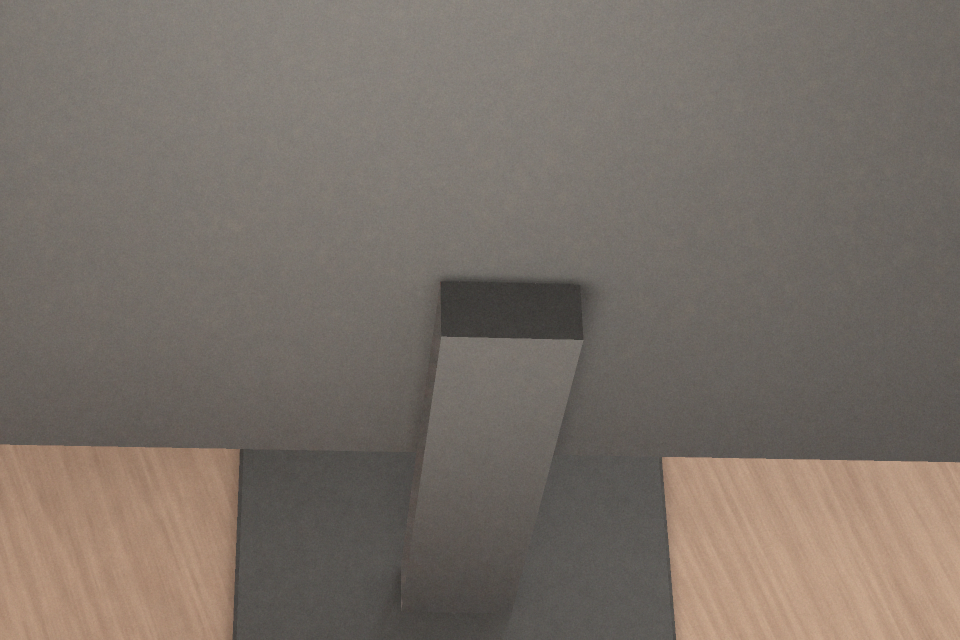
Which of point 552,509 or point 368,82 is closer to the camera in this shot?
point 368,82

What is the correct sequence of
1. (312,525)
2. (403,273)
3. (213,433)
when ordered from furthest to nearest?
(312,525), (213,433), (403,273)

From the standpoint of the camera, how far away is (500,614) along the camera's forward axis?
1024 mm

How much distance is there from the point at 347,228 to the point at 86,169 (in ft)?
0.328

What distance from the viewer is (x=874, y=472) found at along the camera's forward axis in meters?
1.095

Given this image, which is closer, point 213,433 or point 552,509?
point 213,433

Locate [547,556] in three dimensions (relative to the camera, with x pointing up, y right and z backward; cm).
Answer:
(-12.0, 3.4, -104.2)

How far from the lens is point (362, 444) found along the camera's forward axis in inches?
36.28

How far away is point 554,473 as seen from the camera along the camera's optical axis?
3.499 ft

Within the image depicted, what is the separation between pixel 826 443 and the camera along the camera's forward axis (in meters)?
0.932

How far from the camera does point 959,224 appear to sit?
0.779 m

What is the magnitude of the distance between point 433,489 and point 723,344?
146 millimetres

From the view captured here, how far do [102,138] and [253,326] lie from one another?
0.448ft

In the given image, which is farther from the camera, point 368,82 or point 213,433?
point 213,433

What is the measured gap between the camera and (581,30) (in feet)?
2.209

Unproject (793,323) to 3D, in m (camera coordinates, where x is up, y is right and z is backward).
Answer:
(-0.001, 0.128, -0.839)

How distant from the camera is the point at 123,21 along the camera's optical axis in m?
0.663

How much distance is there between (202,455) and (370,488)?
0.090m

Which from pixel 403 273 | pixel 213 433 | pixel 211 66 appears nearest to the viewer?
pixel 211 66

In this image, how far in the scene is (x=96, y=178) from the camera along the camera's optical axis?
2.423ft

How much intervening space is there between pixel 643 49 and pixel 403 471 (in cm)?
42.3

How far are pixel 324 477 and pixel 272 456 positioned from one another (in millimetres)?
29

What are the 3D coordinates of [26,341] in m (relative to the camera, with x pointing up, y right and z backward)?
(-0.009, -0.184, -0.836)
